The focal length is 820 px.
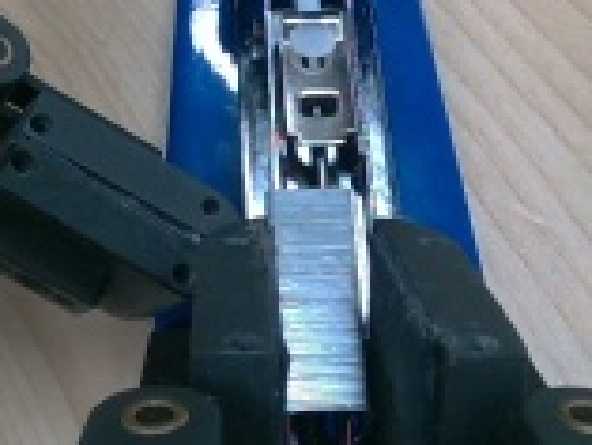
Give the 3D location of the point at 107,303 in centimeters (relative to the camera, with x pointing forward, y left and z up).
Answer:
(11.2, 2.6, -1.1)

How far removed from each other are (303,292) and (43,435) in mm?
67

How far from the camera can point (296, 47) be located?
0.437 feet

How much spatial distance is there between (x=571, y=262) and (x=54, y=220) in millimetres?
96

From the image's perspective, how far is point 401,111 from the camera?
0.15 m

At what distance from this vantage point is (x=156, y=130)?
16.5 centimetres

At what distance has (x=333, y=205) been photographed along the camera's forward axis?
103mm

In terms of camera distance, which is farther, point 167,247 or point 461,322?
point 167,247

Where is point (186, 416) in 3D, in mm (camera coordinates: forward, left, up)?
(67, 9, -16)

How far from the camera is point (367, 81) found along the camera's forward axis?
0.443ft

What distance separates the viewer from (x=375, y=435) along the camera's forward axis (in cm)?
9.6

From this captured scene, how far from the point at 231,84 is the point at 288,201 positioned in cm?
5.8

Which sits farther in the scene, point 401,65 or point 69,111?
point 401,65

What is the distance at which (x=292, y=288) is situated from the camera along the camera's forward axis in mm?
98

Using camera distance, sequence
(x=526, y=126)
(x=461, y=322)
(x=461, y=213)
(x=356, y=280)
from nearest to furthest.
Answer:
1. (x=461, y=322)
2. (x=356, y=280)
3. (x=461, y=213)
4. (x=526, y=126)

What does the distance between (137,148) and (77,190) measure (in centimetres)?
1.1

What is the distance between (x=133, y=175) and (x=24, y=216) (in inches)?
0.62

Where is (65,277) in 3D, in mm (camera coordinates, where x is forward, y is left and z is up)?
(114, 33, -8)

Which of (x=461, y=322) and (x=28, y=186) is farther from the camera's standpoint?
(x=28, y=186)

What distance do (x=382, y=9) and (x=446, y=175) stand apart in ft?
0.12

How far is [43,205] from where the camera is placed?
10.5 centimetres

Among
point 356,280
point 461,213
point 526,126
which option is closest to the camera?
point 356,280

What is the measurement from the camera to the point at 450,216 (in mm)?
144
